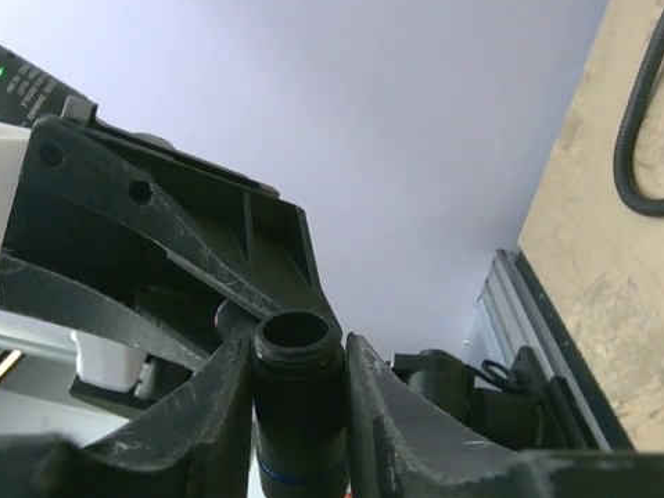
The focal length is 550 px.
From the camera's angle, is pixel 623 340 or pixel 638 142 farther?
pixel 638 142

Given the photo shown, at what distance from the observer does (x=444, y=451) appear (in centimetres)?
7.1

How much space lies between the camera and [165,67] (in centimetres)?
67.7

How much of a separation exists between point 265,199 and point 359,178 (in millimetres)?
516

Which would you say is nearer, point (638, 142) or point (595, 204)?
point (638, 142)

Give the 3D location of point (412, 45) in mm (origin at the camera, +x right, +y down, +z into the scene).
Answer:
(92, -235, 648)

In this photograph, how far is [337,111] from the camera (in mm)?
686

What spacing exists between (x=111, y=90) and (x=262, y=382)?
26.35 inches

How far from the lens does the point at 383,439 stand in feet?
0.256

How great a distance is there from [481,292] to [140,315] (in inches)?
25.83

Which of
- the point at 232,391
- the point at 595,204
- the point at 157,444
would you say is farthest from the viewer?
the point at 595,204

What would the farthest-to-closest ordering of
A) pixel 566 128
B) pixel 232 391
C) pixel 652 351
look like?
1. pixel 566 128
2. pixel 652 351
3. pixel 232 391

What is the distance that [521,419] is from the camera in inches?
19.21

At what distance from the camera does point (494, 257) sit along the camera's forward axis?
0.752 metres

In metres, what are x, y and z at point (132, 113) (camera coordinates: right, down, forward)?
(-0.259, -0.176, 0.703)

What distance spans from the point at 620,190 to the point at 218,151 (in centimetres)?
47.1

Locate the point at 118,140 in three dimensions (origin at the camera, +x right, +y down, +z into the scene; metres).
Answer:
(-0.077, -0.039, 0.195)

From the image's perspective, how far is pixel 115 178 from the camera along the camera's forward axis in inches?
7.02

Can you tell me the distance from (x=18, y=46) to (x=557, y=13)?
2.123ft

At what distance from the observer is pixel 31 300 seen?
0.612ft

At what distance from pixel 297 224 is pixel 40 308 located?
9.8cm

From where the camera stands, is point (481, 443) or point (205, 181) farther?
point (205, 181)

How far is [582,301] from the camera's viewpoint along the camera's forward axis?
501mm
